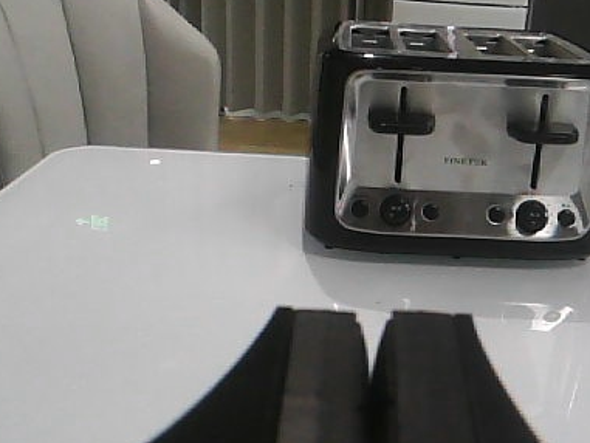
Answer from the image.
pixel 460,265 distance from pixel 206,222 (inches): 9.6
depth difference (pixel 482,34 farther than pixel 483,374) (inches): 26.3
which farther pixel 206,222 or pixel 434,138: pixel 206,222
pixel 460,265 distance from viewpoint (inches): 25.4
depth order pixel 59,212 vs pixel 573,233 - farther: pixel 59,212
